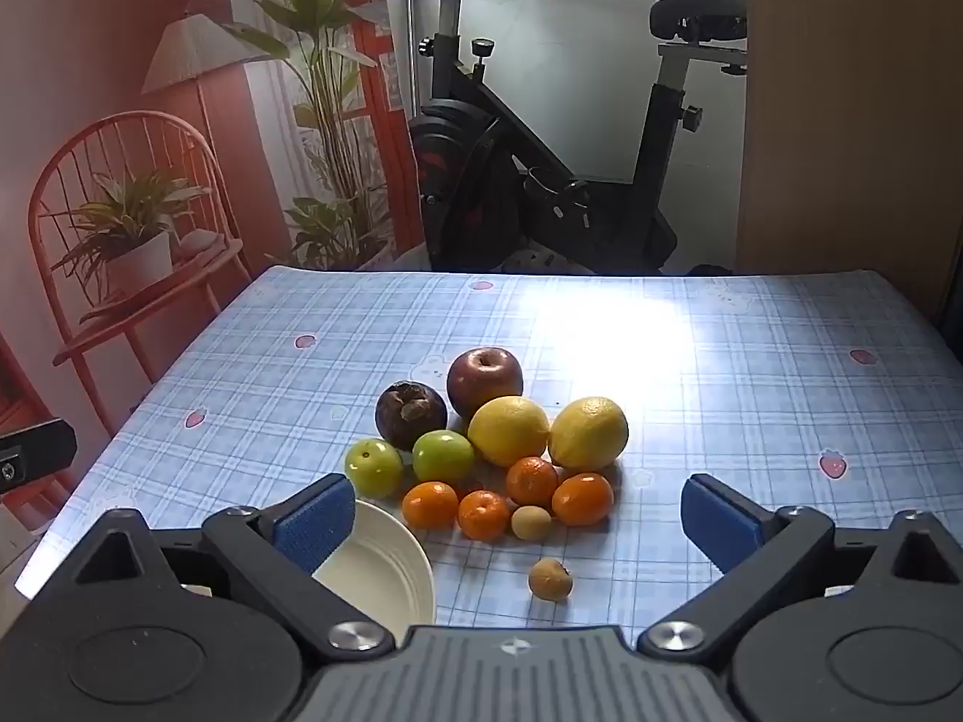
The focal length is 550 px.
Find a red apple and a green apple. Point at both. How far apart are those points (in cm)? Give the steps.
Red apple: at (480, 375), depth ≈ 44.3 cm
Green apple: at (374, 470), depth ≈ 39.6 cm
Difference in the image plane ≈ 10.5 cm
Depth difference = 44.3 − 39.6 = 4.7 cm
Total distance = √(difference in the image plane² + depth difference²) = √(10.5² + 4.7²) = 11.5 cm
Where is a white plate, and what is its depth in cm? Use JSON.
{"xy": [379, 570], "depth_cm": 35.6}
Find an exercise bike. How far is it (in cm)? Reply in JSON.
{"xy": [492, 187], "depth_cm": 133.3}
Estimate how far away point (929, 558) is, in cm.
6.4
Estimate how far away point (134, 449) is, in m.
0.481
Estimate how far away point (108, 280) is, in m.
0.798
